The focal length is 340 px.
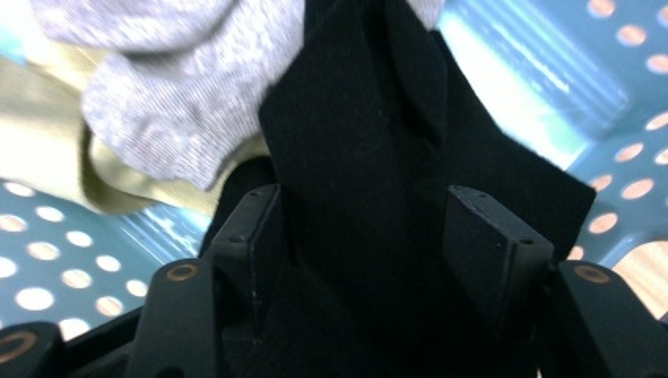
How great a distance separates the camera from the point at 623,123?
0.137 m

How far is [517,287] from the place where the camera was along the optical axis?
0.068 meters

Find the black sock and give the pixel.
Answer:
(371, 142)

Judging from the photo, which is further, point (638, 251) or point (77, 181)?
point (638, 251)

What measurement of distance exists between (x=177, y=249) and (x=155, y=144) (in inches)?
2.40

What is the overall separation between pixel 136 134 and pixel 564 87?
0.542ft

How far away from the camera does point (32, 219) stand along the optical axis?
125mm

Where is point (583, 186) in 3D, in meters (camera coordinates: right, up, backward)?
(0.078, 0.001, -0.106)

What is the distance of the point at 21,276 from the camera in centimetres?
10.7

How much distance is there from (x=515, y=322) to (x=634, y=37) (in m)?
0.116

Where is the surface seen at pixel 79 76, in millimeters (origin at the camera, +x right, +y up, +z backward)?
(-106, 47, -142)

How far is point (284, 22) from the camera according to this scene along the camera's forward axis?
0.126 meters

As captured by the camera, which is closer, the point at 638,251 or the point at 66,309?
the point at 66,309

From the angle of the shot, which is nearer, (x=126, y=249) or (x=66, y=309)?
(x=66, y=309)

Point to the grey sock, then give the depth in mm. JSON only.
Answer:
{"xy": [166, 118], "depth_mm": 111}

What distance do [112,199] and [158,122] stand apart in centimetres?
4.6

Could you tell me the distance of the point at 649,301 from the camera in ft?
0.500

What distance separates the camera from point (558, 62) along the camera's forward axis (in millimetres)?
140

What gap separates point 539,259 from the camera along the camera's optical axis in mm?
66
